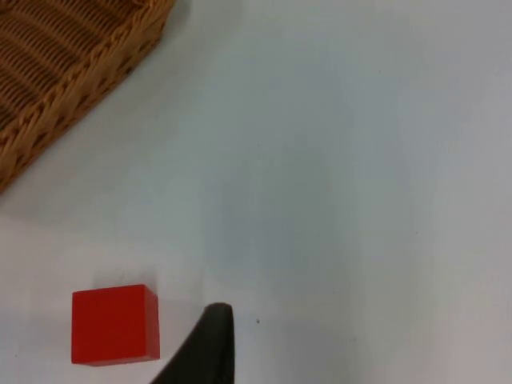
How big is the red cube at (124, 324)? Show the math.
True span: about 5.9 cm
Edge pixels: (72, 327), (158, 323)
Span in the image = sqrt((158 - 72)^2 + (327 - 323)^2) = 86 px
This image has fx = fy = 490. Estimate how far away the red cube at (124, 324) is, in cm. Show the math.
Depth = focal length * true span / span in the image = 490 * 5.9 / 86 = 33.6 cm
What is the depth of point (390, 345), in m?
0.365
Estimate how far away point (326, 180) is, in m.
0.416
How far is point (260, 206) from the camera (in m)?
0.408
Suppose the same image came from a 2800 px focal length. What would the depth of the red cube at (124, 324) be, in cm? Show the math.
Depth = focal length * true span / span in the image = 2800 * 5.9 / 86 = 192.1 cm
